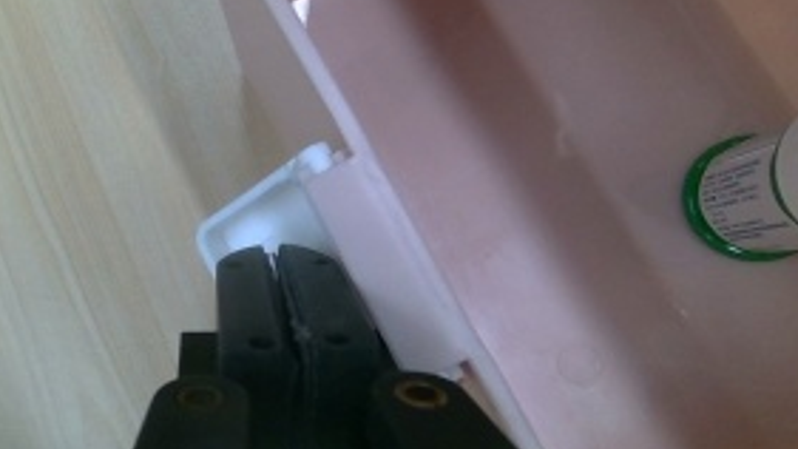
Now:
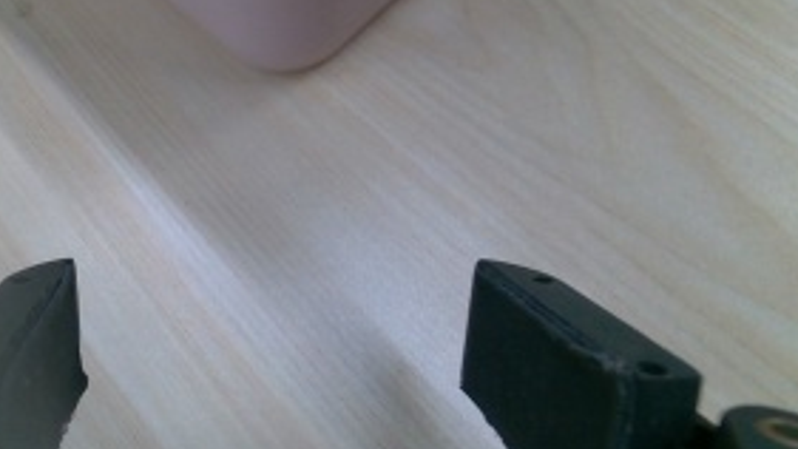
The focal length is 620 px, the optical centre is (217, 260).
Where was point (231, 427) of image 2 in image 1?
out of view
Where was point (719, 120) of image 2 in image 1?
out of view
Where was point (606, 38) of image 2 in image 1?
out of view
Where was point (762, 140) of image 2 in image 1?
out of view
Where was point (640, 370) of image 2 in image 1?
on the gripper
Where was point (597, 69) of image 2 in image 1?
out of view
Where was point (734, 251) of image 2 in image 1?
out of view
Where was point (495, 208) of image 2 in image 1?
out of view
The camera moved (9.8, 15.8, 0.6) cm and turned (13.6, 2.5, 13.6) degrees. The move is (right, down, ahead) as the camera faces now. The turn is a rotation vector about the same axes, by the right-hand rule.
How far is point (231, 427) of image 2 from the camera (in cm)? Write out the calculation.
Match in image 1: out of view, so can't triangulate
Depth by eye ≈ 14.7 cm
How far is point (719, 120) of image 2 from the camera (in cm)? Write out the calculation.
Match in image 1: out of view, so can't triangulate
Depth by eye ≈ 14.9 cm
